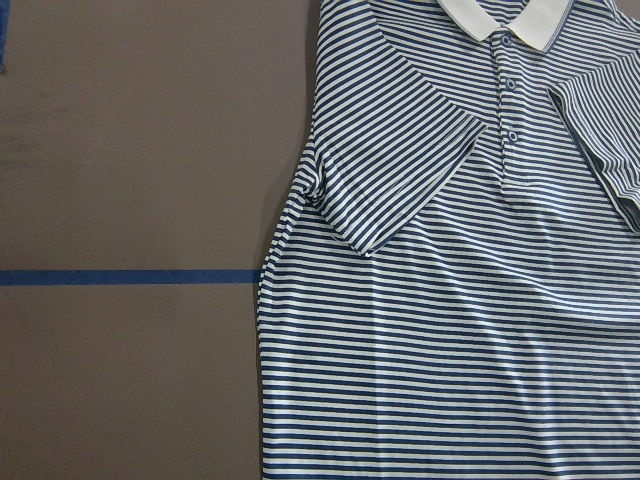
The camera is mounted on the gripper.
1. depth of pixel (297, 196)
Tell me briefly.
The range from the camera to pixel (297, 196) is 13.5 inches.
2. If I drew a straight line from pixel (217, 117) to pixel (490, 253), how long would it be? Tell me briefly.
Going straight from pixel (217, 117) to pixel (490, 253) covers 9.6 inches.
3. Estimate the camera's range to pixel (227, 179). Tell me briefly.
The scene depth at pixel (227, 179) is 13.8 inches.
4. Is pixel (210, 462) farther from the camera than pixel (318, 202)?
No.
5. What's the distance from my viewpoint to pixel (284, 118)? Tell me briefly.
The z-distance from the camera to pixel (284, 118) is 14.7 inches.
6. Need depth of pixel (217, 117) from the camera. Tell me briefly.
Looking through the camera, pixel (217, 117) is about 14.1 inches away.
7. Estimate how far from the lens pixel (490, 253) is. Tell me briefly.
The z-distance from the camera to pixel (490, 253) is 15.1 inches.
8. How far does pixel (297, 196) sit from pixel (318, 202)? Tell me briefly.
Pixel (318, 202) and pixel (297, 196) are 0.9 inches apart.
